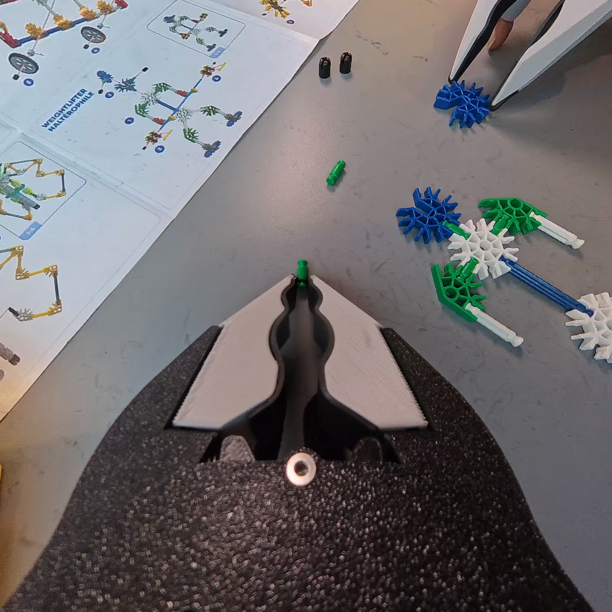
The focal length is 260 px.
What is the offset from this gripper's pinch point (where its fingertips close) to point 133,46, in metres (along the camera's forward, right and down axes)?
(0.060, -0.143, -0.200)

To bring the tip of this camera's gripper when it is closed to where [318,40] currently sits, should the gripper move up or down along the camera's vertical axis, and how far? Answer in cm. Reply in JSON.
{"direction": "up", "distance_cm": 20.5}

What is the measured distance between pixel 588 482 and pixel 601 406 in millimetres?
38

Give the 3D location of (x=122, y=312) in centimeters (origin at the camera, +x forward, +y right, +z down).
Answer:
(15.2, -10.8, 0.4)

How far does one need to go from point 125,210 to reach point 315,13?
23.3cm

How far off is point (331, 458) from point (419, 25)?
333mm

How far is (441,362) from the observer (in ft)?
0.462

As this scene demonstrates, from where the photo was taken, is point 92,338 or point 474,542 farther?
point 92,338

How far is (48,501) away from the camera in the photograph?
12.6cm

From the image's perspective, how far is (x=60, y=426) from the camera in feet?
0.444

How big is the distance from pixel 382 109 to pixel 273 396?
21.9 cm

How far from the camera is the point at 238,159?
18.1 cm

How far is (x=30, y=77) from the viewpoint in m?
0.199

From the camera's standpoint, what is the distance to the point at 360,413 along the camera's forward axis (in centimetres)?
6.7

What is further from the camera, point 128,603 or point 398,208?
point 398,208

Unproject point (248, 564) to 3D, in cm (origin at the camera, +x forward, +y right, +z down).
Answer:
(4.0, -0.9, 4.0)

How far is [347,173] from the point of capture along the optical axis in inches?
6.94

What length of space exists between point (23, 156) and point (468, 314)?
314 millimetres

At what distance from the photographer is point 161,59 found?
20.9 centimetres

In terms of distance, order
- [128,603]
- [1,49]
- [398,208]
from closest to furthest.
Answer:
[128,603]
[398,208]
[1,49]

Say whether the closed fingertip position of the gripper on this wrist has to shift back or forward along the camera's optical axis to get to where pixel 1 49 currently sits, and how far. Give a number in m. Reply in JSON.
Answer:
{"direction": "forward", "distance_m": 0.041}

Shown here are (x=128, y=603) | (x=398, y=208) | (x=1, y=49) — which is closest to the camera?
(x=128, y=603)

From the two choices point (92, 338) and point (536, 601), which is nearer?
point (536, 601)

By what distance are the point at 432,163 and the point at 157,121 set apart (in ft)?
0.664

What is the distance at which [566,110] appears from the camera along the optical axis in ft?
0.613

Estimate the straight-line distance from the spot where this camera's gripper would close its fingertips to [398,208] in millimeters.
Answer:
80

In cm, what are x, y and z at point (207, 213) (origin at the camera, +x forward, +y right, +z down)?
(17.0, -6.5, -6.2)
